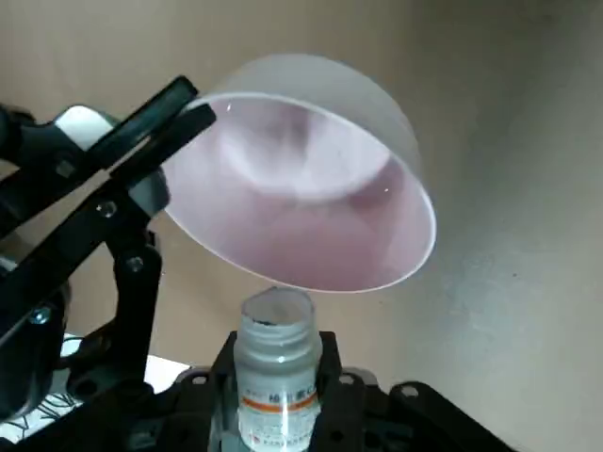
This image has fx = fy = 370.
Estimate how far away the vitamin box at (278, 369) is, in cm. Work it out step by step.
Real size ≈ 2.8 cm
Opposite edges: (235, 369), (317, 369)
Apparent size = 317 - 235 = 82 px
Distance = focal length × real size / apparent size = 370 × 2.8 / 82 = 12.6 cm
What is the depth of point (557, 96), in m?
0.272
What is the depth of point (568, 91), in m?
0.269
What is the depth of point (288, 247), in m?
0.204
